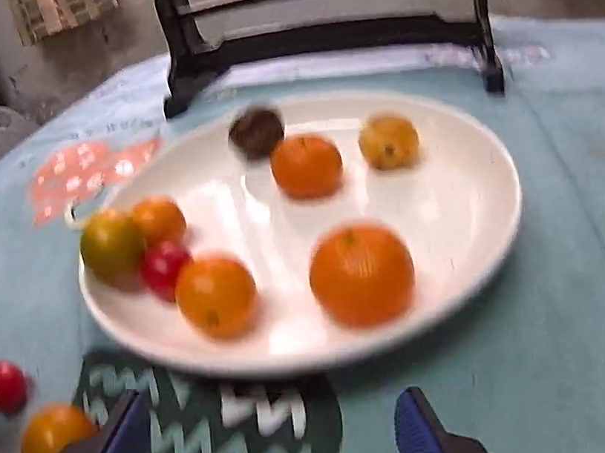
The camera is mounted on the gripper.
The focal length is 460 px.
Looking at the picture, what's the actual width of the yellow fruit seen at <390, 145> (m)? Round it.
Approximately 0.04 m.
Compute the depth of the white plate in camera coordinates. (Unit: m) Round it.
Approximately 0.25 m.
